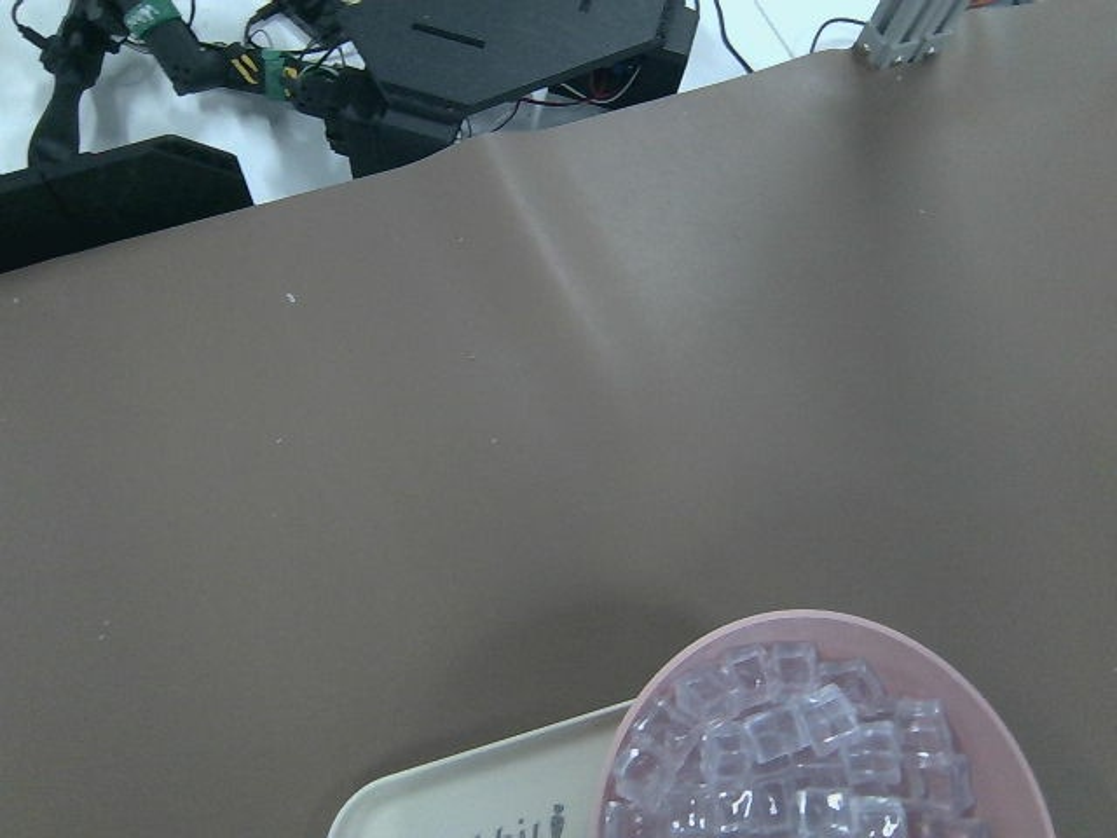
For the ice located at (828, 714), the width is 2.5 centimeters.
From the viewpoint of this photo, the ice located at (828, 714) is 38.3 centimeters away.
